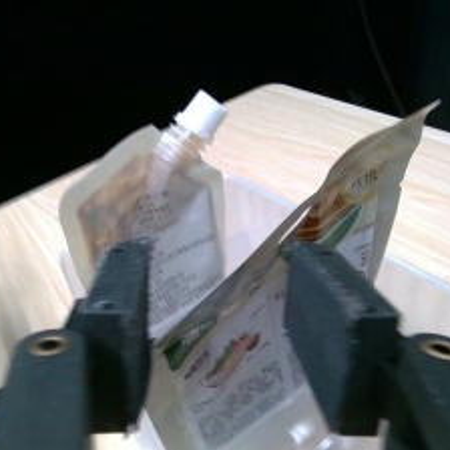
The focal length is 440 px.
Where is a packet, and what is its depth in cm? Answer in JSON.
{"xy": [228, 376], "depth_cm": 17.4}
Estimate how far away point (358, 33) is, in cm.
133.3
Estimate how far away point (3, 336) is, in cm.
35.3
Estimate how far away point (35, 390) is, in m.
0.056
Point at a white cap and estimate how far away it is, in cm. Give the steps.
Location: (201, 115)
Edge pixels: (191, 129), (214, 98)
Size in the image = √((214 - 191)² + (129 - 98)²) = 39 px
Physical size ≈ 1.8 cm
Distance from the camera = focal length · physical size / size in the image = 440 · 1.8 / 39 = 20.3 cm
